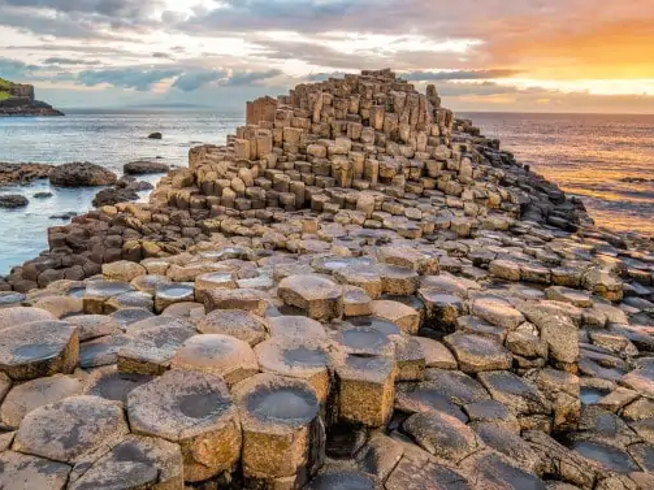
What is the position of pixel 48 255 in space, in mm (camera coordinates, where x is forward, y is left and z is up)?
(12807, 7484, -278)

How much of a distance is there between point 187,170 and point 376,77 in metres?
13.1

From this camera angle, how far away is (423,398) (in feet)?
17.0

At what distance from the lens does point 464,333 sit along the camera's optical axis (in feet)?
21.0

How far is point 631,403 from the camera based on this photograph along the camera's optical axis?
234 inches

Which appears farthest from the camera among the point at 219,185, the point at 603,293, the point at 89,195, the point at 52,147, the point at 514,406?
the point at 52,147

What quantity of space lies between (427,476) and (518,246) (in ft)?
30.6

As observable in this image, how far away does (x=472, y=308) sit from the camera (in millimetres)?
6909

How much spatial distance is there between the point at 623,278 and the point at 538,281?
262 cm

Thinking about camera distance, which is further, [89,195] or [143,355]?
[89,195]

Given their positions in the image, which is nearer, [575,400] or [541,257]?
[575,400]

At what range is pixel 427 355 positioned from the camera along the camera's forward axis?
19.1ft

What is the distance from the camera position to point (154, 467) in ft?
9.89

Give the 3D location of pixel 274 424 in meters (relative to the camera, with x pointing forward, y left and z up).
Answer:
(3.58, 0.38, -1.27)

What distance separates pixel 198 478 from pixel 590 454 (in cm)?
387

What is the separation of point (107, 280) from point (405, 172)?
12952 mm

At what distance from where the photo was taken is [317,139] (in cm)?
1956

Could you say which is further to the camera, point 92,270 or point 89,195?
point 89,195

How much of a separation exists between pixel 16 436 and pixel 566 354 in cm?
577

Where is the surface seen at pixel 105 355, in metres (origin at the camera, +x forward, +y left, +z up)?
(4.66, 2.13, -1.07)

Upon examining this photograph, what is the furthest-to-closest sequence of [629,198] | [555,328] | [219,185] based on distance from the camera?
[629,198]
[219,185]
[555,328]

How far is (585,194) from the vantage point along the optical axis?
3438 cm

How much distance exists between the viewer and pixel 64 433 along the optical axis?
3.23 m
